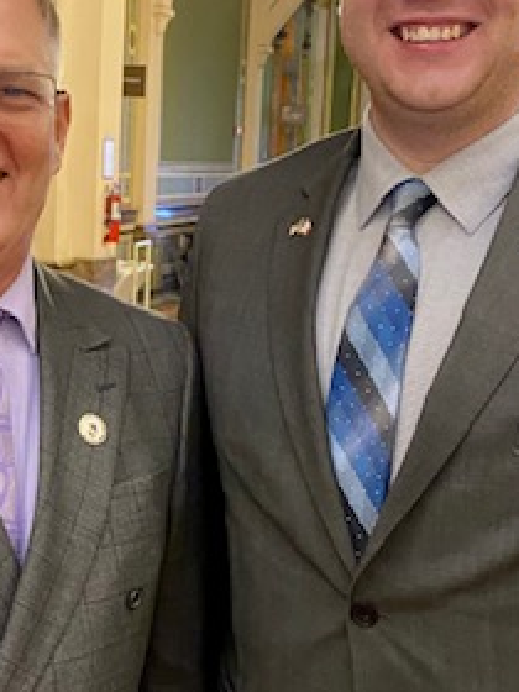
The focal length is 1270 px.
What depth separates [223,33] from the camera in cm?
1357

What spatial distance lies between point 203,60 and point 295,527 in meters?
12.4

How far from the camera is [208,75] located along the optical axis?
13385 mm

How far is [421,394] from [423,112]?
287 mm

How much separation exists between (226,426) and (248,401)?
4 centimetres

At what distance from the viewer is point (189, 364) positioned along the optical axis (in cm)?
143

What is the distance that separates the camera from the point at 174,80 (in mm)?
12752

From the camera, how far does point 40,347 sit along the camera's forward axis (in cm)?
132

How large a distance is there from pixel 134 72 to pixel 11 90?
8.99m

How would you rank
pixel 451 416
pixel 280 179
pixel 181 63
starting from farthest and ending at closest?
pixel 181 63, pixel 280 179, pixel 451 416

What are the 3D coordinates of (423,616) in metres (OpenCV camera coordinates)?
(0.16, 0.27, 1.27)

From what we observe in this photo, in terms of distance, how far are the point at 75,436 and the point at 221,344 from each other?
0.78ft

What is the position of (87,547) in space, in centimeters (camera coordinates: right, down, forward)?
(-17, 20, 123)

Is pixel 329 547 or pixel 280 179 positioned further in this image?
pixel 280 179

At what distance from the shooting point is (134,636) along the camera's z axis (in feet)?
4.23

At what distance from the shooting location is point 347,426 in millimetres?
1329

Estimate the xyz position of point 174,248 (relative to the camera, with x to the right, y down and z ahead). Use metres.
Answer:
(-0.82, -0.93, 12.27)

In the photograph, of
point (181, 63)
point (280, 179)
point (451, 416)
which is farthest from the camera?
point (181, 63)

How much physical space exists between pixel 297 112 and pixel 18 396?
15049 mm

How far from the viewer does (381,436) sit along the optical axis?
131 centimetres

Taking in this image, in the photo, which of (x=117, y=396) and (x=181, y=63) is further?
(x=181, y=63)

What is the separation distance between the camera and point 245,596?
1.38 m
